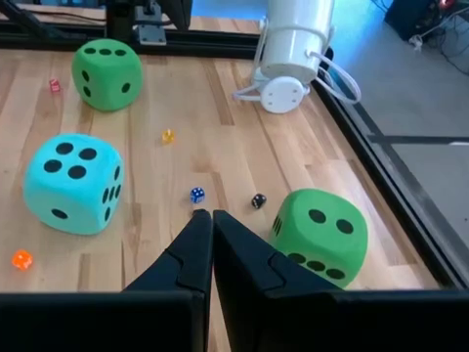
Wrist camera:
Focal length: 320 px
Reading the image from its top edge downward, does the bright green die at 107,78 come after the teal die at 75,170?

No

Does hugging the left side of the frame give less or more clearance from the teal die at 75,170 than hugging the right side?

Less

